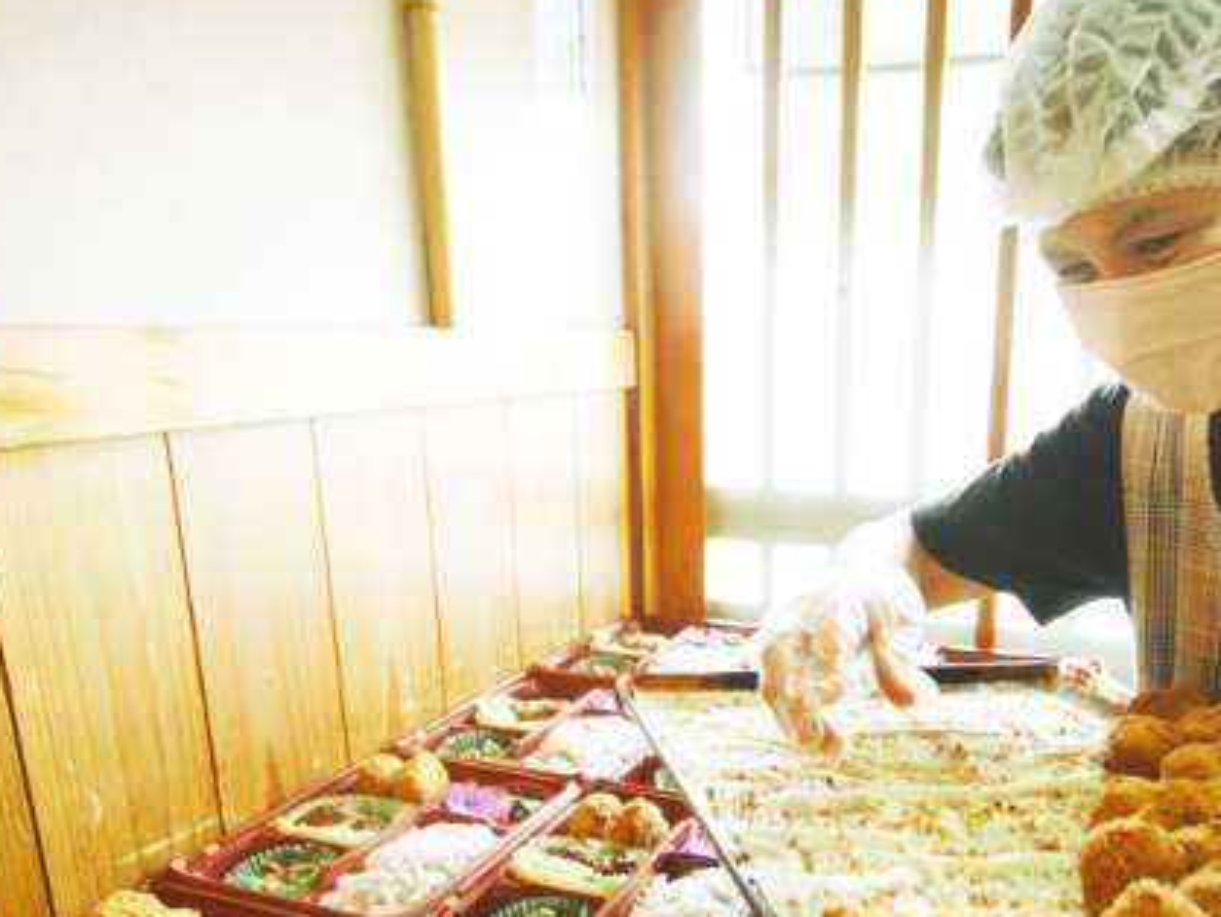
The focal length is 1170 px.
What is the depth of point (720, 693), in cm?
76.6
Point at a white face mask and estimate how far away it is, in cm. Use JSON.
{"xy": [1199, 325], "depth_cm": 59.1}
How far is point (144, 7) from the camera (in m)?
0.688
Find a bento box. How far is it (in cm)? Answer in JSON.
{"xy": [614, 912], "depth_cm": 65.6}
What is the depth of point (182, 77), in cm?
71.6
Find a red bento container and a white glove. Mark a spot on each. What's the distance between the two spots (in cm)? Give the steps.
Red bento container: at (354, 857), depth ≈ 71.6 cm
White glove: at (842, 649), depth ≈ 67.0 cm
Gap across the image ≈ 32.0 cm
Depth gap = 71.6 - 67.0 = 4.6 cm
Total distance = √(gap across the image² + depth gap²) = √(32.0² + 4.6²) = 32.3 cm
